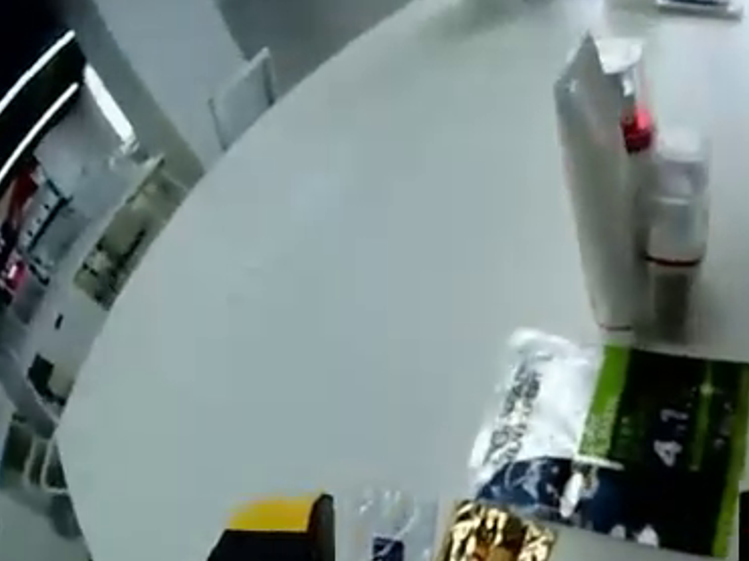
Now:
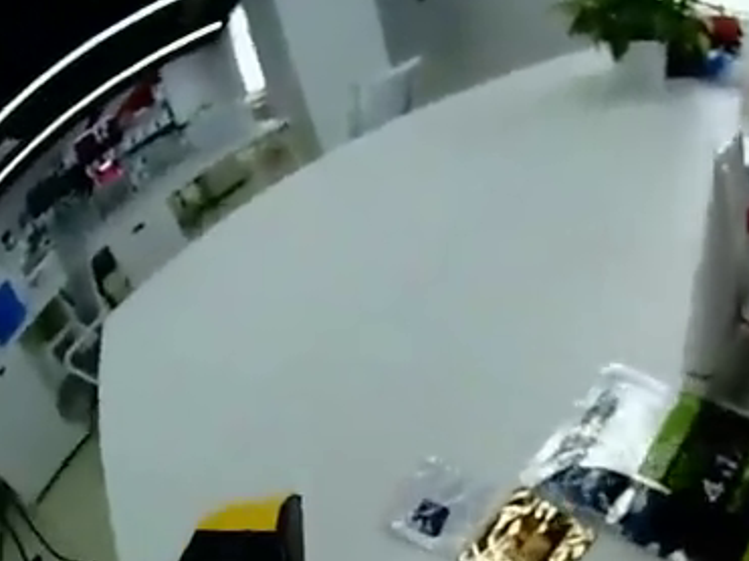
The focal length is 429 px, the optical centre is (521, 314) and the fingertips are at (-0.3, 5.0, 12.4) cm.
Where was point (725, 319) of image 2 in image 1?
[629, 259]
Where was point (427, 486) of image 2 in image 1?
[375, 520]
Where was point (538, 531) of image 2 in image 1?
[494, 543]
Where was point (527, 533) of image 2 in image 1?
[485, 548]
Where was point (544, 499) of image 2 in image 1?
[490, 507]
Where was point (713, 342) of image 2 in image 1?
[622, 287]
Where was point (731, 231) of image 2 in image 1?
[606, 157]
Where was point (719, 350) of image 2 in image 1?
[632, 295]
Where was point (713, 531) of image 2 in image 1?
[679, 496]
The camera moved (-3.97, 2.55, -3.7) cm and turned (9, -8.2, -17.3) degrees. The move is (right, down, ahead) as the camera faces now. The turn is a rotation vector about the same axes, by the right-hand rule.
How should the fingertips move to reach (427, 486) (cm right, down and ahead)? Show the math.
In image 1: (375, 520)
Lens distortion: too large to triangulate
Estimated depth ≈ 27.6 cm
Right of the camera ≈ -6.5 cm
Down from the camera ≈ 11.9 cm
Offset = (right, down, depth) − fingertips = (-6.5, 11.9, 27.6) − (-0.3, 5.0, 12.4) = (-6.2, 6.9, 15.2) cm
Between the fingers? no
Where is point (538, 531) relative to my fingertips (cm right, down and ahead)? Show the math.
In image 1: (494, 543)
Lens distortion: significant, but it mostly cancels in the depth
With the camera's turn undone = (494, 543) rotated by (-9, 8.2, 17.3) degrees = (471, 623)
Parallax in y = 623 − 531 = 92 px
Pixels from centre = 623 − 314 = 309 px
Depth = (focal length × move down − pixels from centre × move ahead) ÷ parallax = (429 × 2.55 − 309 × (-3.7)) ÷ 92 = (1093.95 − (-1143.3)) ÷ 92 = 2237.25 ÷ 92 = 24.3 cm
Right of the camera ≈ 1.0 cm
Down from the camera ≈ 13.6 cm
Offset = (right, down, depth) − fingertips = (1.0, 13.6, 24.3) − (-0.3, 5.0, 12.4) = (1.3, 8.6, 11.9) cm
Between the fingers? no
